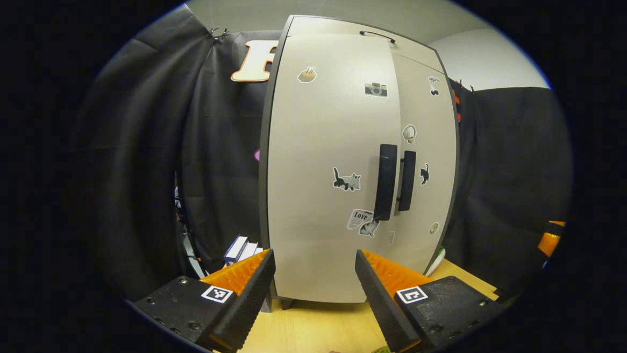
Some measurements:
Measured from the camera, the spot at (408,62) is 30.3 centimetres away.
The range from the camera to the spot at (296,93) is 29.0 centimetres.
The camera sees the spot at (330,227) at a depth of 31.3 centimetres.
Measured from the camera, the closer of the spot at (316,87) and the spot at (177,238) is the spot at (316,87).
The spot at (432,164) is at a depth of 33.8 centimetres.
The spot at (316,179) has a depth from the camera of 30.4 centimetres.
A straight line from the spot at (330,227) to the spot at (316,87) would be 30.1 centimetres long.
